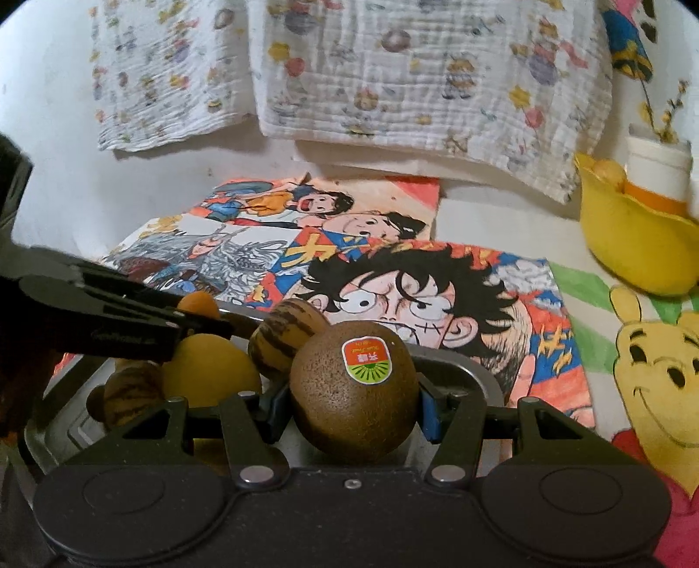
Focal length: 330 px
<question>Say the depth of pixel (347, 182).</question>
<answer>0.461 m</answer>
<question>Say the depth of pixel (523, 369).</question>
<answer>0.187 m</answer>
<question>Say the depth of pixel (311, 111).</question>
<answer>0.366 m</answer>
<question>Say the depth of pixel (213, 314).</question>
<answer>0.207 m</answer>
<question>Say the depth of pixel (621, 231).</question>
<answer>0.225 m</answer>
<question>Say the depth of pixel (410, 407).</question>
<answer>0.110 m</answer>
